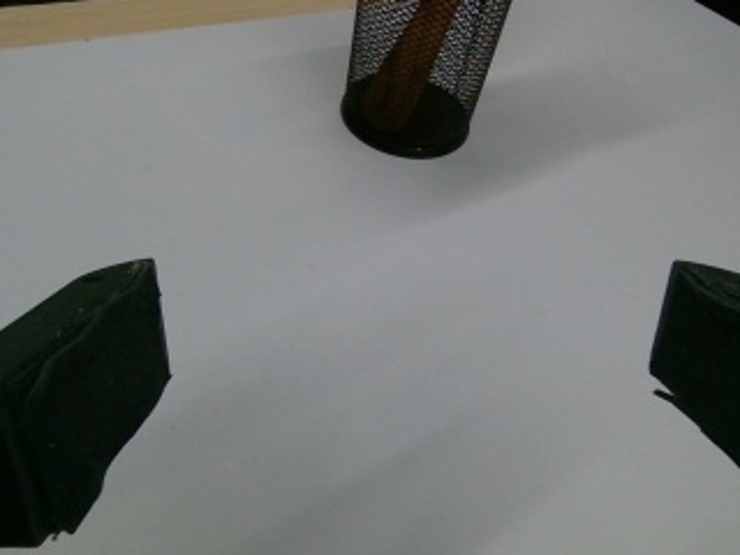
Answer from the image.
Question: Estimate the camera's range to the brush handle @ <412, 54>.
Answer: around 24.9 centimetres

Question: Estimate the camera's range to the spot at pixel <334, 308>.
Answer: around 22.1 centimetres

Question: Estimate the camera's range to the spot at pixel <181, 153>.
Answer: around 26.7 centimetres

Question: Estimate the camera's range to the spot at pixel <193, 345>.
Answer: around 19.9 centimetres

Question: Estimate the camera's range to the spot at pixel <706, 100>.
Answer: around 40.2 centimetres

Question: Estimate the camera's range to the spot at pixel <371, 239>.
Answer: around 25.1 centimetres

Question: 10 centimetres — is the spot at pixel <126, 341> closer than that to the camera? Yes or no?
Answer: yes

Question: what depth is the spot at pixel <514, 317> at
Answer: around 23.5 centimetres

